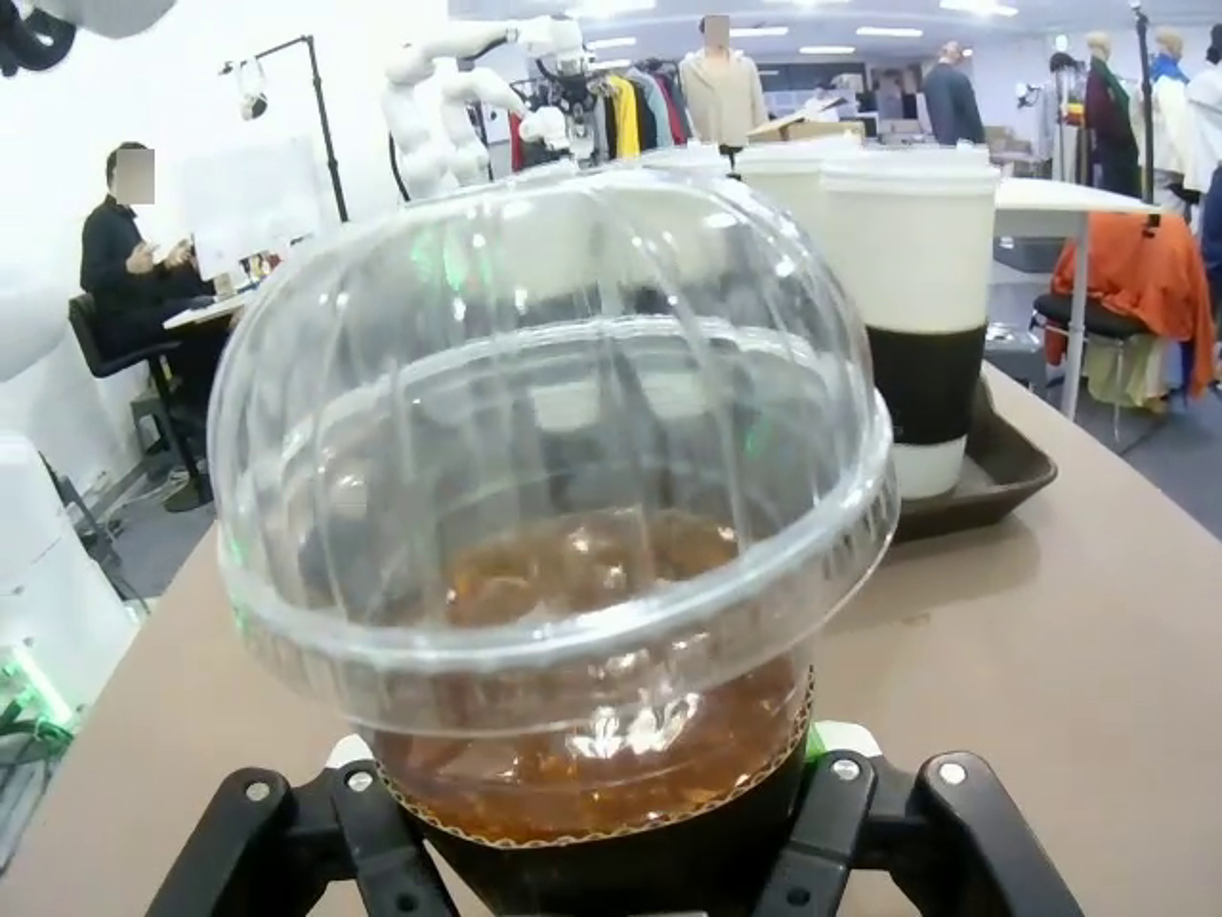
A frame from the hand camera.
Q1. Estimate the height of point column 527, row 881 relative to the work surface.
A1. 108 mm

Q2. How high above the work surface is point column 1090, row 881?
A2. 0 mm

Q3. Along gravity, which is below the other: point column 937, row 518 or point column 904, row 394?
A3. point column 937, row 518

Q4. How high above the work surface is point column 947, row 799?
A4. 110 mm

